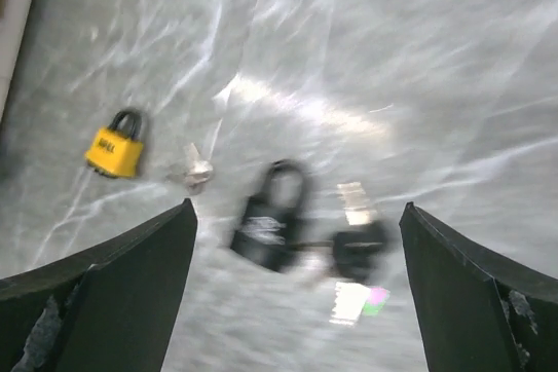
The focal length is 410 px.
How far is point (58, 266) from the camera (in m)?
0.09
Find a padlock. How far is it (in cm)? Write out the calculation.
Location: (266, 235)
Endpoints: (257, 264), (298, 165)
Apparent size = √((298 − 257)² + (264 − 165)²) = 107 px
Real size ≈ 8.9 cm
Distance from the camera = focal length × real size ÷ apparent size = 410 × 8.9 ÷ 107 = 34.1 cm
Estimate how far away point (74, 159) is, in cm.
43.4
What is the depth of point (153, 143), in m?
0.40
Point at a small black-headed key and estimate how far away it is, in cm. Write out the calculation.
Location: (358, 246)
Endpoints: (354, 282), (366, 196)
Apparent size = √((366 − 354)² + (282 − 196)²) = 87 px
Real size ≈ 7.0 cm
Distance from the camera = focal length × real size ÷ apparent size = 410 × 7.0 ÷ 87 = 33.0 cm
